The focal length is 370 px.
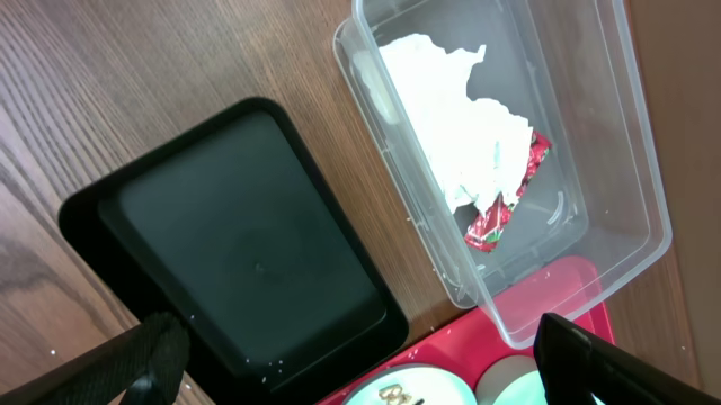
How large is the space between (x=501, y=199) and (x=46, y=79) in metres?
0.402

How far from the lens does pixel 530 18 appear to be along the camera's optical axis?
360mm

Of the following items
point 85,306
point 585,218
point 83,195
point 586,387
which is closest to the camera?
point 586,387

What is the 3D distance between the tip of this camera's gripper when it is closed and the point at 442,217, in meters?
0.193

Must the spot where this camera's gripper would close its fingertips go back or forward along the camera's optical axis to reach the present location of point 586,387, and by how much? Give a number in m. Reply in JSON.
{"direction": "back", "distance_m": 0.020}

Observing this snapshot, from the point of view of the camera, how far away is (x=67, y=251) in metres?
0.306

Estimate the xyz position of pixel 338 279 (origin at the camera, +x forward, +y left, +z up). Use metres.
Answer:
(0.369, 0.023, -0.077)

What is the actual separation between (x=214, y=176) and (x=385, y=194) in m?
0.160

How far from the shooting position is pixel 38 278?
0.306 m

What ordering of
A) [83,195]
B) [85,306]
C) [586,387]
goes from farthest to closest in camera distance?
[85,306] → [83,195] → [586,387]

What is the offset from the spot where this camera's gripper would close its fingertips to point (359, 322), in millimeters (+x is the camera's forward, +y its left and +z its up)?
(290, 0, -92)

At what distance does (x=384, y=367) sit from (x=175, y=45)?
37.3 cm

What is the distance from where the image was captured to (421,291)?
1.308 feet

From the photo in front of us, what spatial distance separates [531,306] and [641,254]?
0.354ft

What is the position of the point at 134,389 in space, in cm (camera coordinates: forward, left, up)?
(8.1, 5.1, -4.2)

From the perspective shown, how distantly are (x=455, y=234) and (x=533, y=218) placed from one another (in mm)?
183

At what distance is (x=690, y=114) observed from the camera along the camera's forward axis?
386 mm

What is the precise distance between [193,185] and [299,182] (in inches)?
3.60

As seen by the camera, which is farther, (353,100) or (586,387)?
(353,100)

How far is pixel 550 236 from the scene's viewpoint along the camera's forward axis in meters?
0.419

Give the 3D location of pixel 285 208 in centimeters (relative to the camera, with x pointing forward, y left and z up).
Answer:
(34.1, 7.0, -0.5)

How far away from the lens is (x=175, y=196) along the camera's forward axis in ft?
1.037

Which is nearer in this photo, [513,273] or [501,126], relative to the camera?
[501,126]

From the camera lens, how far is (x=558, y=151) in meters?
0.400

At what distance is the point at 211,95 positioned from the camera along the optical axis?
1.013ft

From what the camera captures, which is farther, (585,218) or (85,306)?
(585,218)

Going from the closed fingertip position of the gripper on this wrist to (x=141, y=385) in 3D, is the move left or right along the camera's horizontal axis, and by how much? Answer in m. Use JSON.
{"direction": "left", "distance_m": 0.048}
